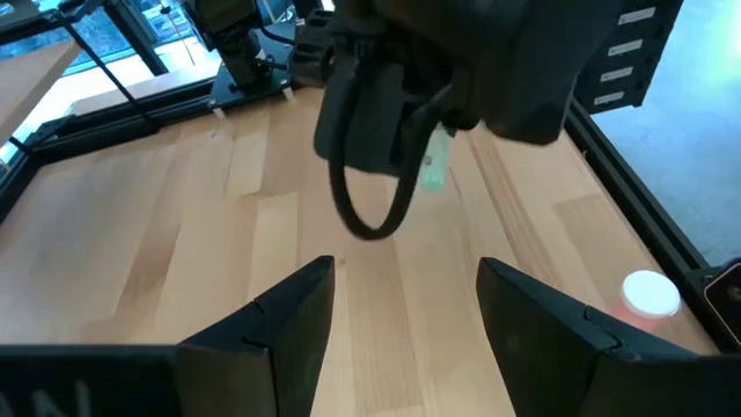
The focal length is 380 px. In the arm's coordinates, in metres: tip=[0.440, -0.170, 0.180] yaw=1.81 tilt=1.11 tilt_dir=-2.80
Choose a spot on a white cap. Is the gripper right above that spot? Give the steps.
White cap: pixel (652, 299)
Going straight down, the gripper lands: below the image
Gap right in the image ~ 0.121 m
Gap up in the image ~ 0.043 m
Image right, in the arm's axes = (cos(yaw), sin(yaw)) = (cos(1.81), sin(1.81)) = (-0.237, 0.972)
Image up, in the arm's axes = (-sin(yaw), cos(yaw)) = (-0.972, -0.237)
Move = gap right * image right + gap up * image up = 0.121 * (-0.237, 0.972) + 0.043 * (-0.972, -0.237) = (-0.070, 0.107) m
Goal = tip + move = (0.440, -0.170) + (-0.070, 0.107) = (0.370, -0.063) m
Length of the move = sqrt((-0.070)**2 + 0.107**2) = 0.128 m
Lined up (within 0.02 m)? 0.128 >= 0.02, so no
